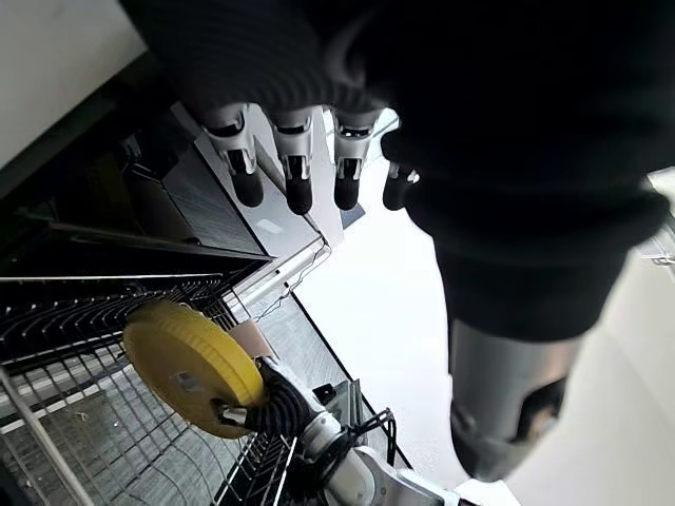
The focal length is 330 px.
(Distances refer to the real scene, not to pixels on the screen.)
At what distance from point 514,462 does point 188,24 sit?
0.179 m

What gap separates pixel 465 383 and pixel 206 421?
0.371m

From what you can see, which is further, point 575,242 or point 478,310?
point 478,310

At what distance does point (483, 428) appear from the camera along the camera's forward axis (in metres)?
0.123

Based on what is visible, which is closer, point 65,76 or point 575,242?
point 575,242

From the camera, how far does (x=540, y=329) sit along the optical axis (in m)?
0.080

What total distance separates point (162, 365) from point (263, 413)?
126 mm

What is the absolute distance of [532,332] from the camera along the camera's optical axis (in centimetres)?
8.1

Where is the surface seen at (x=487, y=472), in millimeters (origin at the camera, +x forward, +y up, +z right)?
(141, -88, 64)

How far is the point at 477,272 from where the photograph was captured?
76 millimetres

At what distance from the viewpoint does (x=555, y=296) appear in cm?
7.3

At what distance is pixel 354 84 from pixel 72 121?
0.144 m

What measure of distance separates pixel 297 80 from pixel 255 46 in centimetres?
1.2

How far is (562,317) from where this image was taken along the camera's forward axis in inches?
3.02

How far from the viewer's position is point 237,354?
0.341m

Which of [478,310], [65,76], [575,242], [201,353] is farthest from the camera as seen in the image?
[201,353]

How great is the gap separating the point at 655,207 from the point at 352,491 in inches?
14.57

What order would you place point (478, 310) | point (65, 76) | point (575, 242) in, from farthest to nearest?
point (65, 76) > point (478, 310) > point (575, 242)

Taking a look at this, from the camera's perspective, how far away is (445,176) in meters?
0.069

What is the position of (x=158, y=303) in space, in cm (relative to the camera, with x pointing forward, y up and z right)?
(35.7, -3.5, -19.8)

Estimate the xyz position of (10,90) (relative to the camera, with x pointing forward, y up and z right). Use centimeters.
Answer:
(12.0, 6.7, -12.3)

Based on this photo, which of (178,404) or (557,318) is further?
(178,404)

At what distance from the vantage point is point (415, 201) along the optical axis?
8.1 cm
